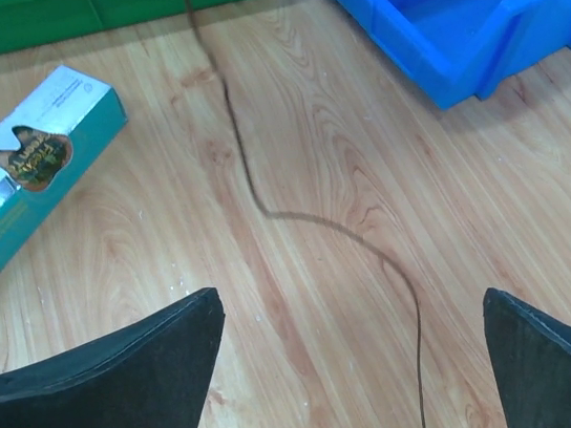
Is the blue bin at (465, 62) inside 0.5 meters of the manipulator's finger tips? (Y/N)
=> Y
